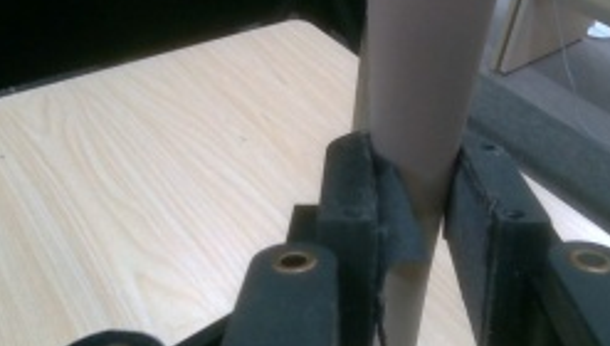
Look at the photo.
Question: closer one? pixel x=322, y=77 / pixel x=107, y=159
A. pixel x=107, y=159
B. pixel x=322, y=77
Answer: A

Question: How much farther than pixel x=92, y=273 is pixel x=598, y=16 from the camera?
A. 666 mm
B. 1276 mm
C. 4682 mm
D. 2445 mm
Answer: B

Question: Distance of pixel x=349, y=124 from the lens?
A. 162 mm
B. 85 mm
C. 307 mm
D. 584 mm
Answer: D

Question: Estimate depth: pixel x=554, y=147.
A. 1801 mm
B. 181 mm
C. 837 mm
D. 389 mm
Answer: A

Question: For this image, determine the depth of pixel x=507, y=129.
A. 1857 mm
B. 846 mm
C. 385 mm
D. 175 mm
Answer: A

Question: Give me the direct distance from pixel x=92, y=273 to pixel x=107, y=159.
A. 91 mm
B. 131 mm
C. 63 mm
D. 44 mm
Answer: B

Question: need distance pixel x=322, y=77 to pixel x=554, y=147
A. 667 mm
B. 2102 mm
C. 1434 mm
D. 978 mm
Answer: C

